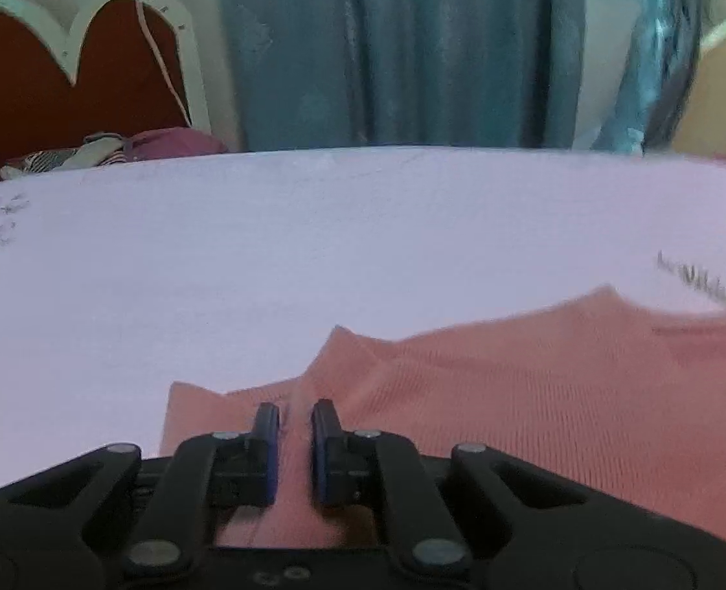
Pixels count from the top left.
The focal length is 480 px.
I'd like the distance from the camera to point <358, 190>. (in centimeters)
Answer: About 30.7 cm
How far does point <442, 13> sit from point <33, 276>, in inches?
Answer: About 40.3 in
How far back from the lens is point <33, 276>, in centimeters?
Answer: About 23.6 cm
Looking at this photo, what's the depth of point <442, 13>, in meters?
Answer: About 0.947 m
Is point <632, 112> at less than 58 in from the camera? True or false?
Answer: True
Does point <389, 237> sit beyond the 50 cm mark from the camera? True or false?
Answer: False
